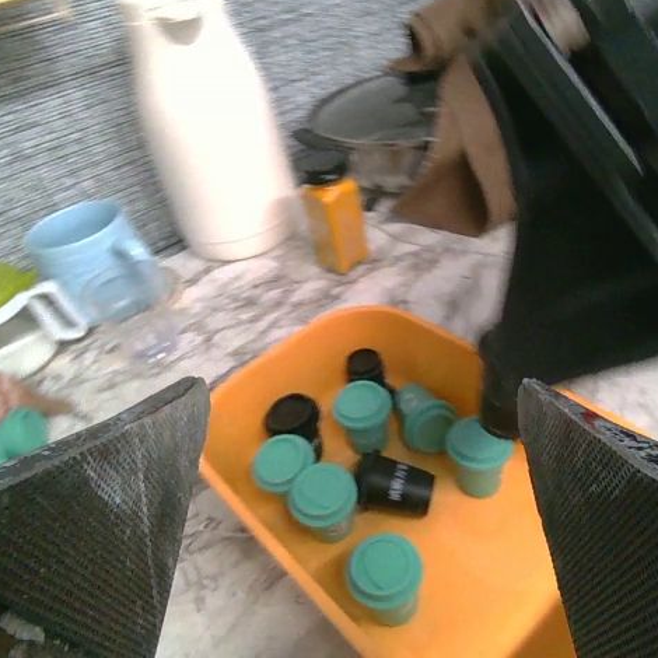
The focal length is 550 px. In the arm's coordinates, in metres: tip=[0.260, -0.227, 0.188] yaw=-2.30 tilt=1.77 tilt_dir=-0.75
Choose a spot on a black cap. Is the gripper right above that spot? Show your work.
Black cap: pixel (321, 167)
Going straight down, the gripper lands at: (408, 655)
Error right in the picture ≈ -0.045 m
Error up in the picture ≈ 0.346 m
Picture right, in the arm's axes = (cos(yaw), sin(yaw)) = (cos(-2.30), sin(-2.30)) = (-0.666, -0.746)
Picture up, in the arm's axes = (-sin(yaw), cos(yaw)) = (0.746, -0.666)
Move = error right * picture right + error up * picture up = -0.045 * (-0.666, -0.746) + 0.346 * (0.746, -0.666) = (0.288, -0.197) m
Target = tip + move = (0.260, -0.227) + (0.288, -0.197) = (0.548, -0.424) m
Length of the move = sqrt(0.288^2 + (-0.197)^2) = 0.349 m
Lined up (within 0.02 m)? 0.349 >= 0.02, so no
